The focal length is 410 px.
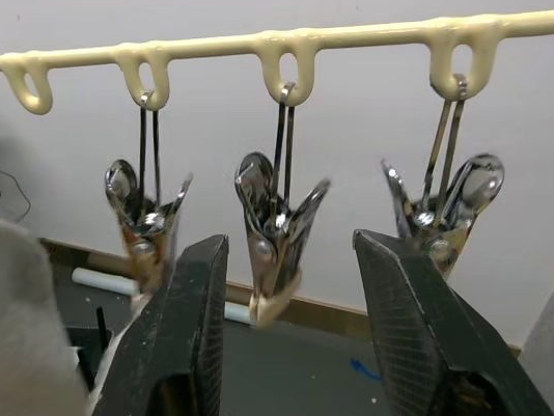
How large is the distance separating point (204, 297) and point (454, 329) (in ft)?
0.14

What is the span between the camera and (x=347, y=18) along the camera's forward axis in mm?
706

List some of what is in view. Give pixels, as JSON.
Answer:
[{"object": "clip", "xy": [276, 228]}]

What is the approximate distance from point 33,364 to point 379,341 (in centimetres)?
19.8

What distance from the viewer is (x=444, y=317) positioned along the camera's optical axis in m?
0.07

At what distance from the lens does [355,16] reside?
70.2 centimetres

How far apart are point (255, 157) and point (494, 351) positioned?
10.6 centimetres

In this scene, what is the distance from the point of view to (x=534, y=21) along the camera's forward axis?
13.3 cm

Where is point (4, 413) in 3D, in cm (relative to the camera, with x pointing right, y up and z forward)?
(-13.6, -10.3, 19.6)

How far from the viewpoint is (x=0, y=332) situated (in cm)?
19.3

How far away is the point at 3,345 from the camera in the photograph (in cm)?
19.4

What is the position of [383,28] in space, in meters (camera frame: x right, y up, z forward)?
(0.036, 0.061, 0.139)

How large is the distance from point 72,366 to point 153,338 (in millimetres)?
198

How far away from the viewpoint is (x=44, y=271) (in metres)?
0.23

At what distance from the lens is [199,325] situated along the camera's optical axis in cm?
6.7
